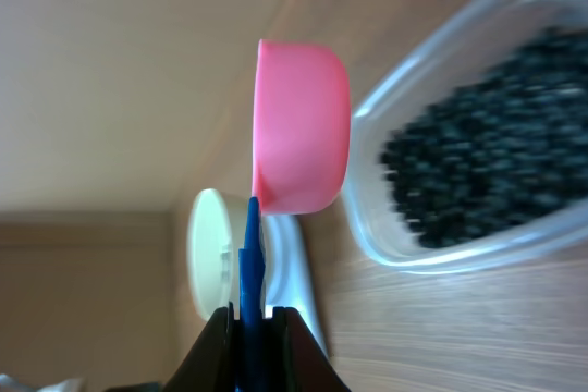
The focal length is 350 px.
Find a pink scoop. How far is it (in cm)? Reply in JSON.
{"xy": [302, 109], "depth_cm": 12.4}
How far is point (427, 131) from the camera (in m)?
0.23
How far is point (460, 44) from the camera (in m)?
0.19
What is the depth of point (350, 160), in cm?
25.1
